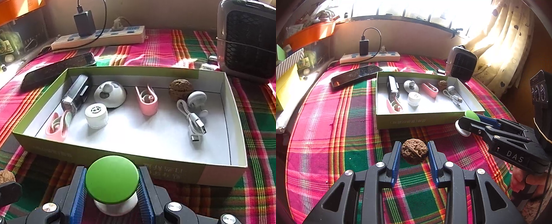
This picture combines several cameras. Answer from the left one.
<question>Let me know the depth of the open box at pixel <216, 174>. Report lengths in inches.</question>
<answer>approximately 5.4 inches</answer>
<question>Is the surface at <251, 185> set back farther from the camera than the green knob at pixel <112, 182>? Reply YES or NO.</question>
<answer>YES</answer>
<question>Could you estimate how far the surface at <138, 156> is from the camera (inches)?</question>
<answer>approximately 5.5 inches</answer>
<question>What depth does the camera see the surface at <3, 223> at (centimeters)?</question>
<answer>approximately 5.2 centimeters</answer>
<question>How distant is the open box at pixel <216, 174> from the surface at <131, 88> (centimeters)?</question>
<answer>approximately 17.6 centimeters</answer>
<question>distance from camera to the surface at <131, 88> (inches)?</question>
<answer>approximately 10.7 inches</answer>
